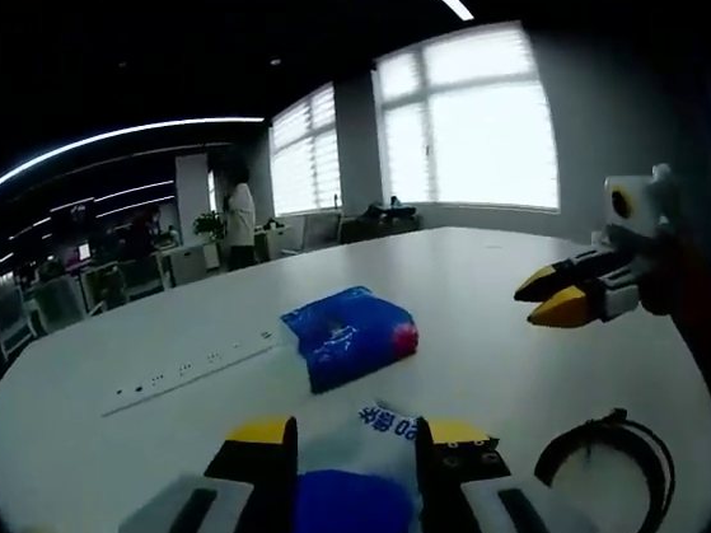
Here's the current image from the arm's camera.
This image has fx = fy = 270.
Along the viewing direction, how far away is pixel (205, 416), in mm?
Depth: 196 mm.

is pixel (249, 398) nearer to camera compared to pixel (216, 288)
Yes.

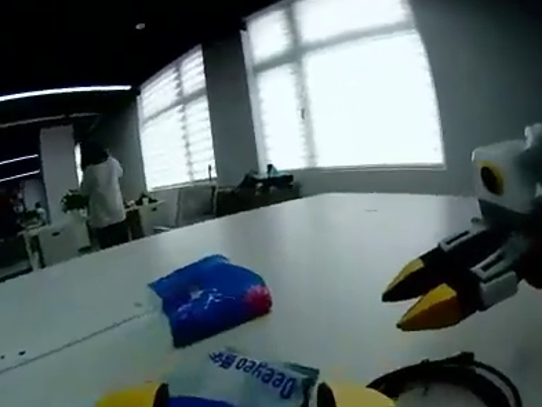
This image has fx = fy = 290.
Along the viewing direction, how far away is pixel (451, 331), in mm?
Depth: 247 mm.

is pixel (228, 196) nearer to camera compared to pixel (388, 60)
No.

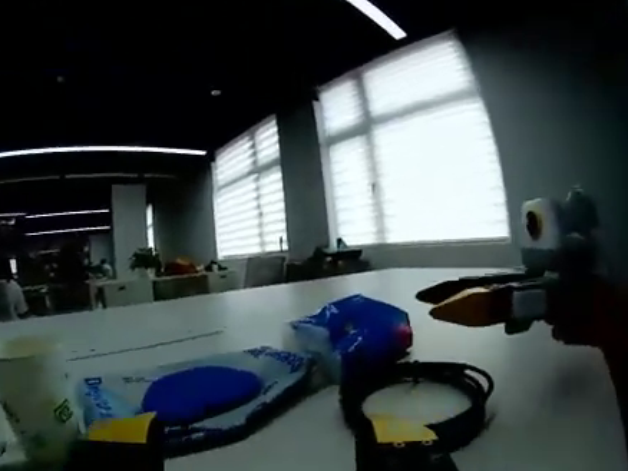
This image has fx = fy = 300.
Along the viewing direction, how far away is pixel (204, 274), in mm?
Depth: 3124 mm.

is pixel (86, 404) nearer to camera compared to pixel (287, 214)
Yes.

